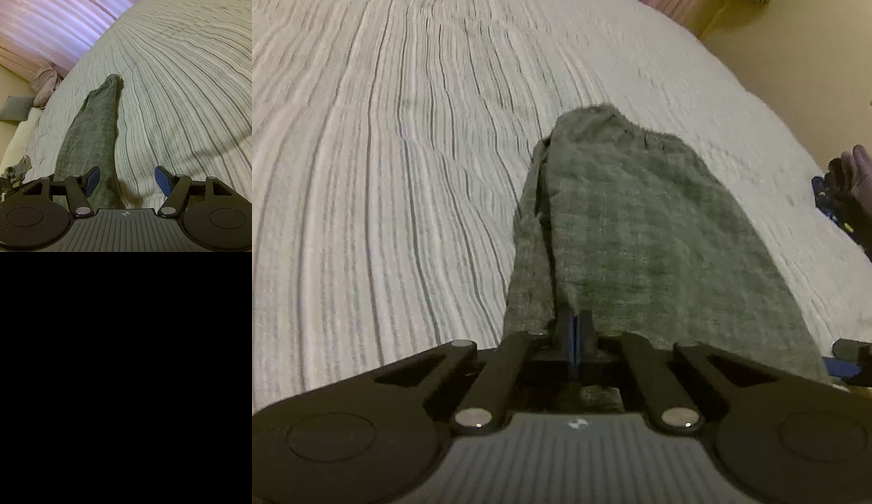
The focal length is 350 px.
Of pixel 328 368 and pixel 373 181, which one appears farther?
pixel 373 181

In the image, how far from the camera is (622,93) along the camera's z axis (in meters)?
0.436

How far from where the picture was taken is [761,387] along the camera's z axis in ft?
0.217

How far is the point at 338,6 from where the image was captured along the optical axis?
272 millimetres

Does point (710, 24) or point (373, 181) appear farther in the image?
point (710, 24)

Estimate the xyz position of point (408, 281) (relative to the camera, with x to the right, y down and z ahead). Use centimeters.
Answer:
(-6.6, 1.3, 14.1)

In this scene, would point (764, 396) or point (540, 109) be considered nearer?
point (764, 396)

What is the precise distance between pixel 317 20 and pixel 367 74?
13.2cm

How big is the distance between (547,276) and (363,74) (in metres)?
0.230

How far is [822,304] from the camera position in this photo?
13.44 inches

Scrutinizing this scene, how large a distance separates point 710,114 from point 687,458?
675mm

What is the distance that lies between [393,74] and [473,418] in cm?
29.1

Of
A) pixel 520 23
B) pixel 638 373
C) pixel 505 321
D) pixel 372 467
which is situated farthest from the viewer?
pixel 520 23

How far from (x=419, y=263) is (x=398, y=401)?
9.4cm

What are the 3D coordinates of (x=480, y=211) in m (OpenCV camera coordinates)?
(-0.047, -0.023, 0.200)

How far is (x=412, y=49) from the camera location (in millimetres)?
283

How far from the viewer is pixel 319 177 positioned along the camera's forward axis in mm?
142

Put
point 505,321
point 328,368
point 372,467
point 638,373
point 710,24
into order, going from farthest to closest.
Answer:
point 710,24, point 505,321, point 328,368, point 638,373, point 372,467

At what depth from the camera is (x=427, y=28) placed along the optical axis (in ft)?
1.056

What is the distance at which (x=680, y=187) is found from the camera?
0.989ft

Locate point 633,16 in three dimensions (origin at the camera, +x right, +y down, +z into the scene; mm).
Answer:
(204, -686, 853)

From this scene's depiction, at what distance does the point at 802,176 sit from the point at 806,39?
1413 millimetres

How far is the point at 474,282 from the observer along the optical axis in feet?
0.530
